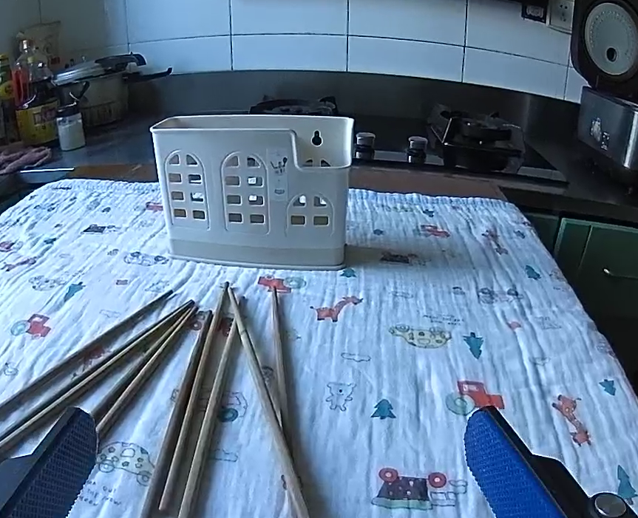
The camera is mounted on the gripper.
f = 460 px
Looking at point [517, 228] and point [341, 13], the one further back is point [341, 13].
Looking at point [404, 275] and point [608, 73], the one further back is point [608, 73].
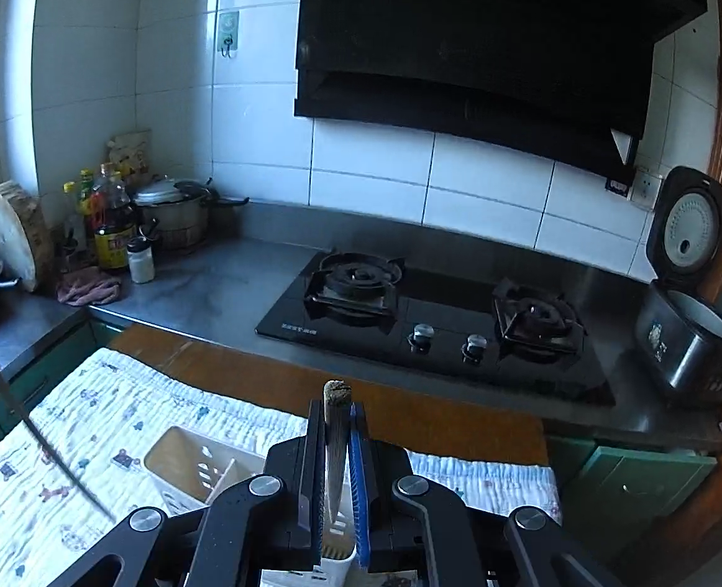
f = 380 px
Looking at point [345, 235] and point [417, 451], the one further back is point [345, 235].
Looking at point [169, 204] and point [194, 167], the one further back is point [194, 167].
